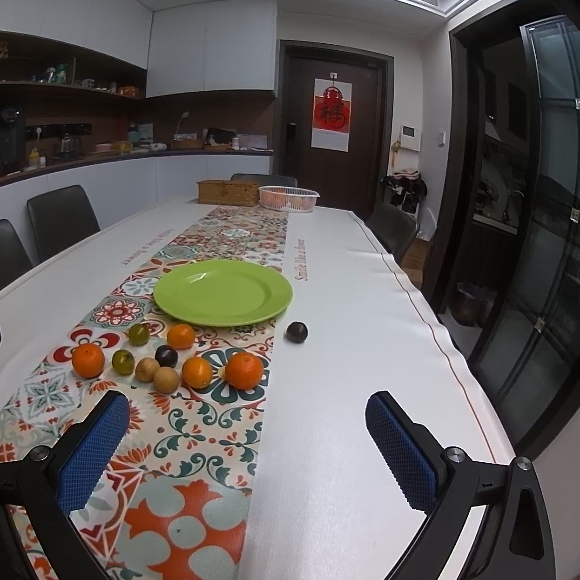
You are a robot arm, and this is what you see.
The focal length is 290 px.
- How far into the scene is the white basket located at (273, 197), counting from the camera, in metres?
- The white basket located at (273, 197) sits about 1.110 m away.
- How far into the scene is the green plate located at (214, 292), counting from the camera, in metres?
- The green plate located at (214, 292) sits about 0.473 m away.
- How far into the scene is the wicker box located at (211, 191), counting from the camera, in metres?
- The wicker box located at (211, 191) sits about 1.163 m away.
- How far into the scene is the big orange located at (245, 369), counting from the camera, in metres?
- The big orange located at (245, 369) sits about 0.284 m away.
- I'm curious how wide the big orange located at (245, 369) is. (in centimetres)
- I'd put it at 3.9 cm.
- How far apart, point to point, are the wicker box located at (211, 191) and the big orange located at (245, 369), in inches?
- Close to 41.5 in.
